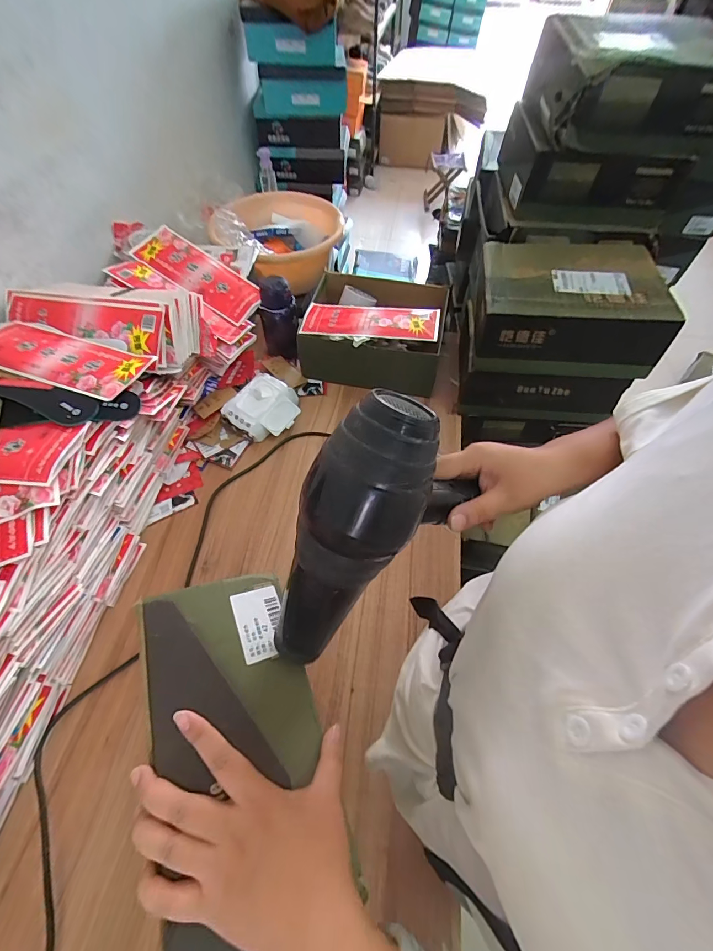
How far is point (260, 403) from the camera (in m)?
0.850
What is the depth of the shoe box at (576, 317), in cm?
79.4
